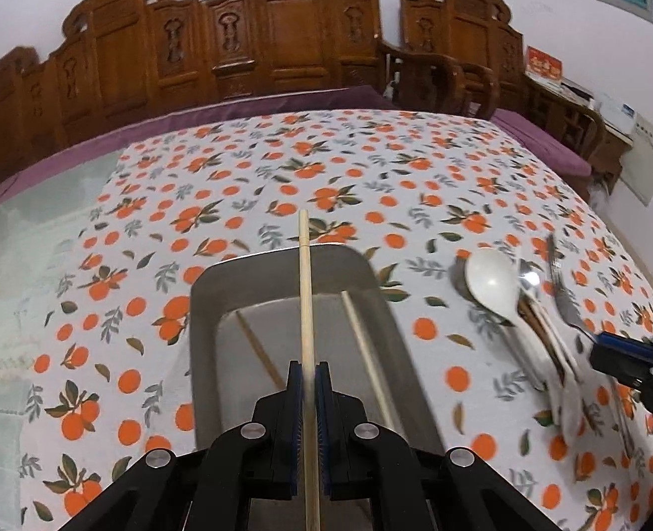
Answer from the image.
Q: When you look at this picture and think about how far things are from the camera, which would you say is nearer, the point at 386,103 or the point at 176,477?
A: the point at 176,477
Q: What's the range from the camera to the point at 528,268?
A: 26 centimeters
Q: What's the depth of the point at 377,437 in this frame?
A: 7 centimeters
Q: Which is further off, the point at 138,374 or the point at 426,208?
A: the point at 426,208
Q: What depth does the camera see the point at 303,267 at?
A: 16 centimeters
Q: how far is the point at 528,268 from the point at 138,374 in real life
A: 36 centimeters
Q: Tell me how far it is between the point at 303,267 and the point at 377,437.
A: 10 centimeters
